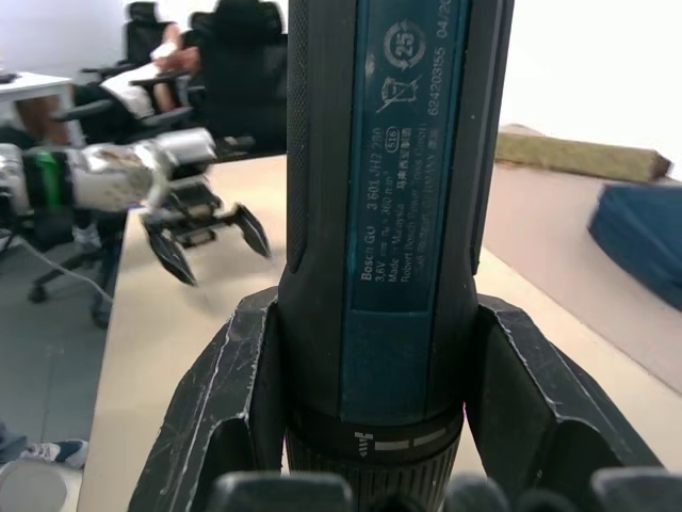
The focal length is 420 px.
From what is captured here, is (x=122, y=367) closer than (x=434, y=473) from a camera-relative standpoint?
No

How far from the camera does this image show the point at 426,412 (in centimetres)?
7.3

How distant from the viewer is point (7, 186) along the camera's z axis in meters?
0.36

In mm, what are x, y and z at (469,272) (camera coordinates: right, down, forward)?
(21, 3, 70)

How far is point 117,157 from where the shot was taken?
391mm

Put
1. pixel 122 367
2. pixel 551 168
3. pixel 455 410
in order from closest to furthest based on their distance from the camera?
pixel 455 410, pixel 122 367, pixel 551 168

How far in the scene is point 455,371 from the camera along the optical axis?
0.245 feet

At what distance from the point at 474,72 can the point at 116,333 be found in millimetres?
366

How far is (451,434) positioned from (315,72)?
0.223 feet

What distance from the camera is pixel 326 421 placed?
0.242ft

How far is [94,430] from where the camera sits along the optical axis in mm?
264

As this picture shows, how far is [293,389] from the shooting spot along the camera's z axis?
3.03 inches

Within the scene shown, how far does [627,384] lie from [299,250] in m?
0.30

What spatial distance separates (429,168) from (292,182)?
2.1 cm

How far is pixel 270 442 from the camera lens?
64 millimetres

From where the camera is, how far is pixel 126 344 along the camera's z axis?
13.18 inches

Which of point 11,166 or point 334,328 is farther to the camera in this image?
point 11,166

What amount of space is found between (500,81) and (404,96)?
1.6cm

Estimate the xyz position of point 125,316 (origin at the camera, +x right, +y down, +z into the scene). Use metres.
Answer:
(-0.192, 0.054, 0.367)

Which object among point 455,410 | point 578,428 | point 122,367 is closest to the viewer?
point 578,428

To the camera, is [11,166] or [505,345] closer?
[505,345]

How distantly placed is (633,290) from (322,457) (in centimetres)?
40.7

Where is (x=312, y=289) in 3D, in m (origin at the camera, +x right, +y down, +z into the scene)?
(-0.005, 0.006, 0.068)
